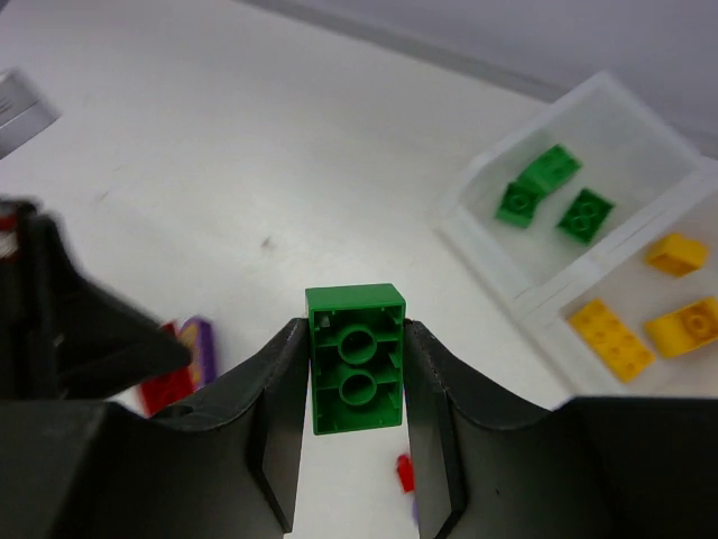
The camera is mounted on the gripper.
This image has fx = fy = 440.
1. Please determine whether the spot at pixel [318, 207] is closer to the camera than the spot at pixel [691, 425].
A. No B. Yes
A.
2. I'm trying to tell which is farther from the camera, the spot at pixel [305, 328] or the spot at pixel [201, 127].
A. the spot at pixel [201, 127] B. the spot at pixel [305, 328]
A.
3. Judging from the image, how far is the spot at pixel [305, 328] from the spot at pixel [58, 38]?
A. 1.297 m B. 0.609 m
B.
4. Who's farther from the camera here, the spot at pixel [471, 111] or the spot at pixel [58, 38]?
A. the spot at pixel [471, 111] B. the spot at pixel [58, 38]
B.
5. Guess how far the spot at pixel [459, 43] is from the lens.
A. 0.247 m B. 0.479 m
B.
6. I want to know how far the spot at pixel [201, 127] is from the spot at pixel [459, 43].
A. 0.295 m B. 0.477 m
A.
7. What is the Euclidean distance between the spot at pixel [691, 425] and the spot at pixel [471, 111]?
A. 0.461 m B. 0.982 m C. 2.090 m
A.
